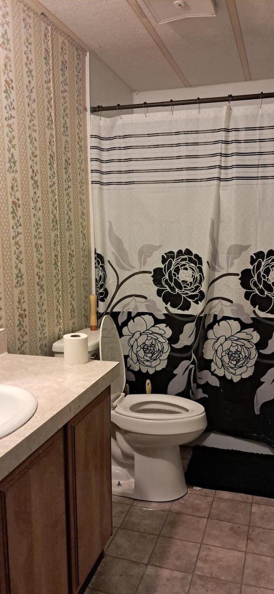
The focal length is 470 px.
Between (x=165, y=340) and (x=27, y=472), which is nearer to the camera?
(x=27, y=472)

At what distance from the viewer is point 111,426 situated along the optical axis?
7.60ft

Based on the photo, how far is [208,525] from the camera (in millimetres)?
2041

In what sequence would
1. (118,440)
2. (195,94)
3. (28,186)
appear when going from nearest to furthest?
(28,186) → (118,440) → (195,94)

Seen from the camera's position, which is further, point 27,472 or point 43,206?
point 43,206

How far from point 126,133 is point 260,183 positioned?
2.44ft

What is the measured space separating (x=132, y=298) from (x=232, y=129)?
101cm

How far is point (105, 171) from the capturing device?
99.0 inches

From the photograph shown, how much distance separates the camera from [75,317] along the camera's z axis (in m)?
2.41

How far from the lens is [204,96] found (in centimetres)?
293

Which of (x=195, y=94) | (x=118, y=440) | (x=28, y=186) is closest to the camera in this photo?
(x=28, y=186)

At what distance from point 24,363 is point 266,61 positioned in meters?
2.04

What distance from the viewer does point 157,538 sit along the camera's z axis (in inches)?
76.8

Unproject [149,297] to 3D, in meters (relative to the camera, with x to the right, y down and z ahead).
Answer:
(0.07, 0.00, 2.55)

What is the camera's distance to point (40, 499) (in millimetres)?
1205

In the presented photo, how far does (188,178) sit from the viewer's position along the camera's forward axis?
2400mm

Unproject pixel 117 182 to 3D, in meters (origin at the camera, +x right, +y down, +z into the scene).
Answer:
(-0.10, -0.62, 2.50)

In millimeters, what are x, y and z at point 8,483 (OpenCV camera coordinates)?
(-289, 419, 1048)

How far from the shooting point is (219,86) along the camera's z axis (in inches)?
114

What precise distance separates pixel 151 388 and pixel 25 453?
5.26 ft

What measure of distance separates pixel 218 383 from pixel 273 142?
1.28 meters

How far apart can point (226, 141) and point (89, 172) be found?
29.1 inches
